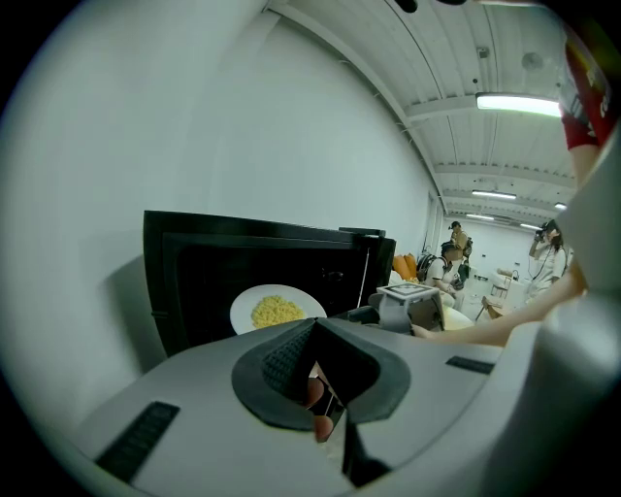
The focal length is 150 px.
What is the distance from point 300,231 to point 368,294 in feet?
0.783

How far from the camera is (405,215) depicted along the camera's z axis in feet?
6.640

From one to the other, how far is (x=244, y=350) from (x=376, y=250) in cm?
29.4

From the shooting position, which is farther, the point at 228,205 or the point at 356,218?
the point at 356,218

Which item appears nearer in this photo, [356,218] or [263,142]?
[263,142]

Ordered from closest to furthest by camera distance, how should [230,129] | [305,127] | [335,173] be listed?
1. [230,129]
2. [305,127]
3. [335,173]

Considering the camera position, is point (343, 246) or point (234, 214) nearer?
point (343, 246)

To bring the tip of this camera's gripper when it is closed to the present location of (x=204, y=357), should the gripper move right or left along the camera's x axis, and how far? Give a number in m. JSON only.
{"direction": "left", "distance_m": 0.060}

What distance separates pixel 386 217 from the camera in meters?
1.642

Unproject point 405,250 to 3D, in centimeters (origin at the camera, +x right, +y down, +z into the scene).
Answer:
(156.5, 7.4, 226.6)

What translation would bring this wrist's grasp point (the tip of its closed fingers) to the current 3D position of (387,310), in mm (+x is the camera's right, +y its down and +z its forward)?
(71, 14, 29)

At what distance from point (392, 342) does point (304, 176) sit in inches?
37.95

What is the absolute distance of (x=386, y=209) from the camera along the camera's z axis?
161.3 centimetres

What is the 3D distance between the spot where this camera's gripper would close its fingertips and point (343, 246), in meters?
0.183

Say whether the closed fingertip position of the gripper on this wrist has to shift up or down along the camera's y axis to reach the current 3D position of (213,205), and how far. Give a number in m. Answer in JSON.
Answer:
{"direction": "up", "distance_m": 0.252}

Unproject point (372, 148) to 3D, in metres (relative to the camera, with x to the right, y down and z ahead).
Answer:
(0.595, -0.999, 1.264)

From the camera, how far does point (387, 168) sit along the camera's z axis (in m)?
1.501

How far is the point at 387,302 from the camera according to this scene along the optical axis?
0.154 metres

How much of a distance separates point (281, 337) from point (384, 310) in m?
0.114

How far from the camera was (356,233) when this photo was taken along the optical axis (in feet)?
0.987

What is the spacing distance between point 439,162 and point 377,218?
111.46 inches

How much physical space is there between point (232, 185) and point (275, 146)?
0.338m

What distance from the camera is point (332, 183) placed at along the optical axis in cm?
103.5

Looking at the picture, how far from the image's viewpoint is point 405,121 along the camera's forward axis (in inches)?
57.12

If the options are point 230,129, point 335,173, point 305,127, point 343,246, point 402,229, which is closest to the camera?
point 343,246

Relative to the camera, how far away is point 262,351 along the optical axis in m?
0.061

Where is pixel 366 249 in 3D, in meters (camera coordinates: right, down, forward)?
(0.121, 0.008, 0.323)
